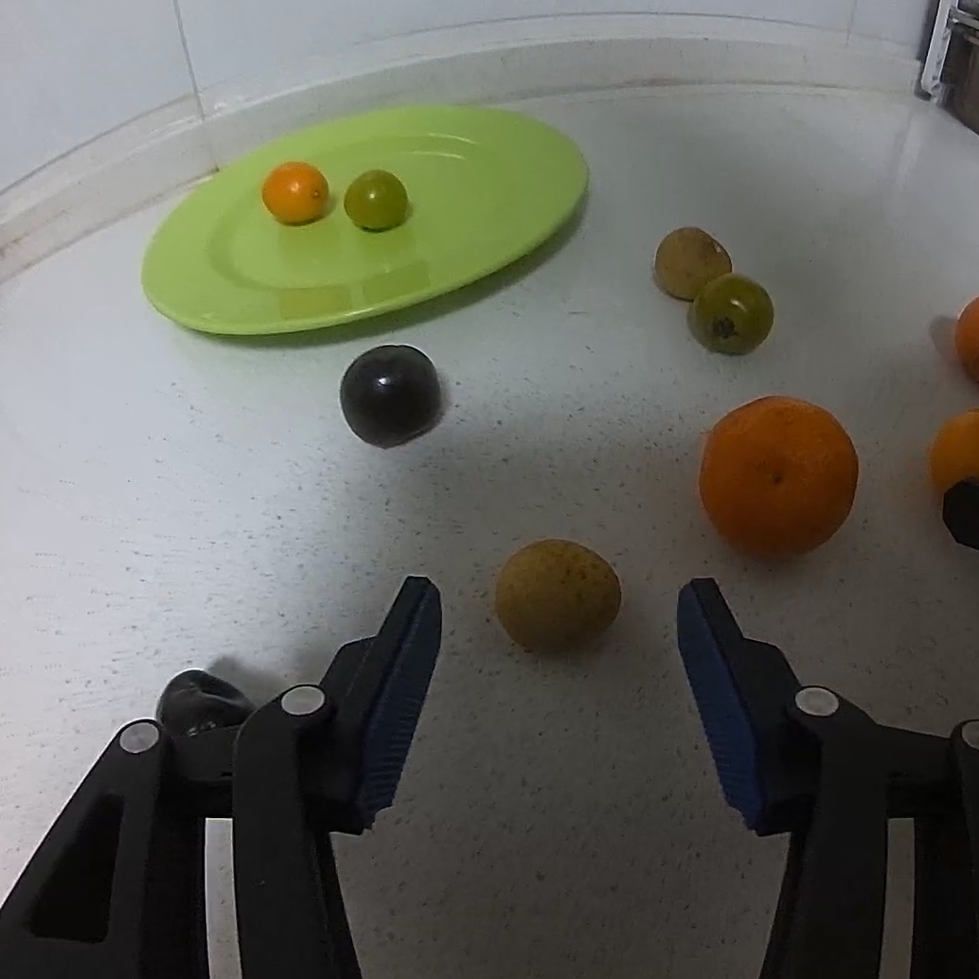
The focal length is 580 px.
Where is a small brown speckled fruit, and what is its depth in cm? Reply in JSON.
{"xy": [557, 593], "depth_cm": 11.9}
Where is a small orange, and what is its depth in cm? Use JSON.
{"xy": [778, 477], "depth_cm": 12.6}
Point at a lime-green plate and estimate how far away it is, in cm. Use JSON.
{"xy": [494, 182], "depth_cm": 26.4}
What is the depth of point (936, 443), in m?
0.15
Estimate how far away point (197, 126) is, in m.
0.29
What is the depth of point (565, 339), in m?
0.20
